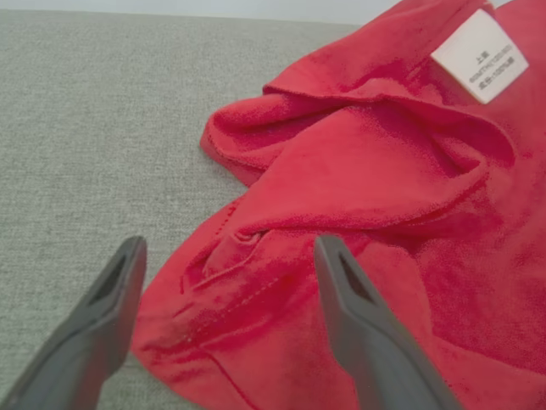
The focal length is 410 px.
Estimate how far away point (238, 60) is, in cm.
27.3
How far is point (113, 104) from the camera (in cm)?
22.3
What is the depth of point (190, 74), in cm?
25.4
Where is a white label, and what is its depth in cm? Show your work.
Pixel: (479, 55)
Opposite edges: (455, 30), (508, 85)
Size in pixels = sqrt((508 - 455)^2 + (85 - 30)^2) = 76 px
True size ≈ 3.1 cm
Depth = focal length * true size / size in pixels = 410 * 3.1 / 76 = 16.7 cm
